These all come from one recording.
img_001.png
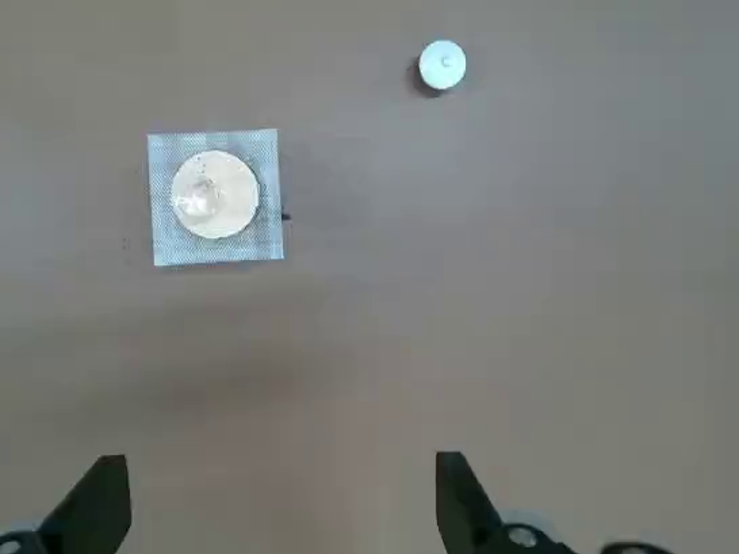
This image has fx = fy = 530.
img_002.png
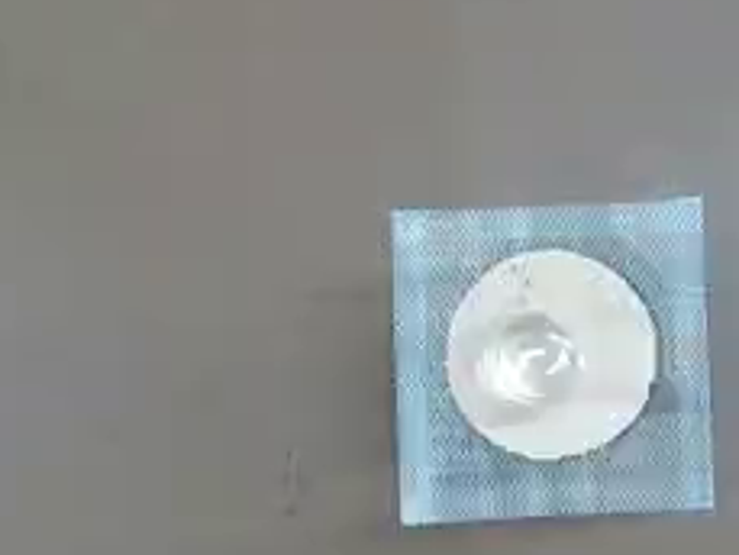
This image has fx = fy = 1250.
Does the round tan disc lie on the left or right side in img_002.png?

right

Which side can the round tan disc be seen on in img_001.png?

left

